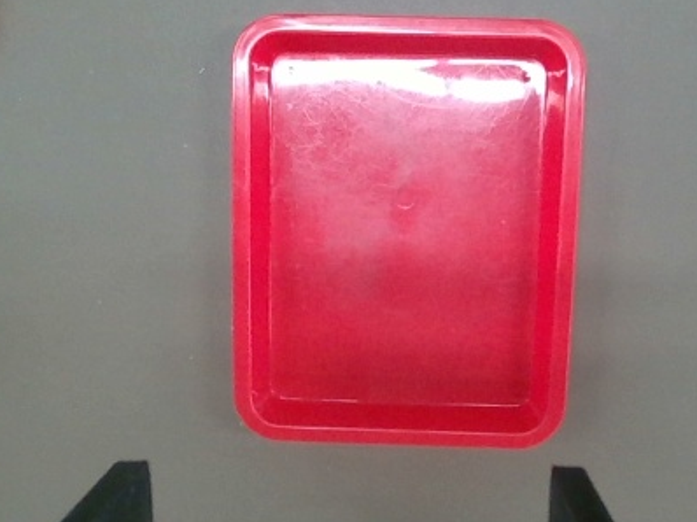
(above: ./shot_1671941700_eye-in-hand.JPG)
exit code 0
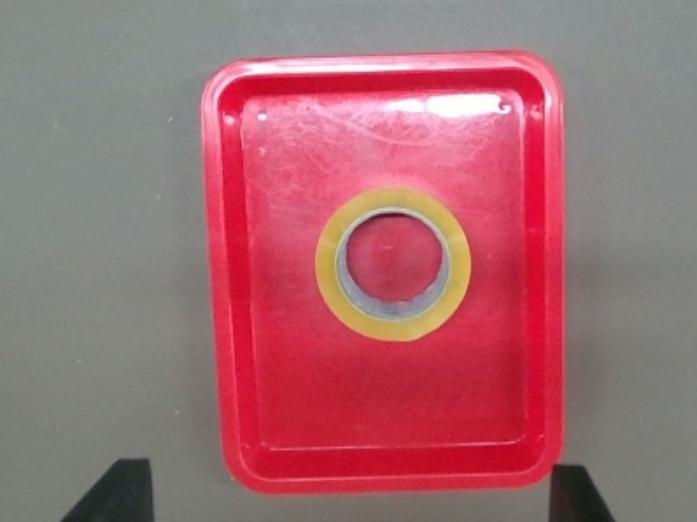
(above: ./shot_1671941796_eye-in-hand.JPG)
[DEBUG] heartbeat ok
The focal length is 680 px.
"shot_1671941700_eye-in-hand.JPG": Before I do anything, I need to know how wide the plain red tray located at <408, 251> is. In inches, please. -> 10.4 in
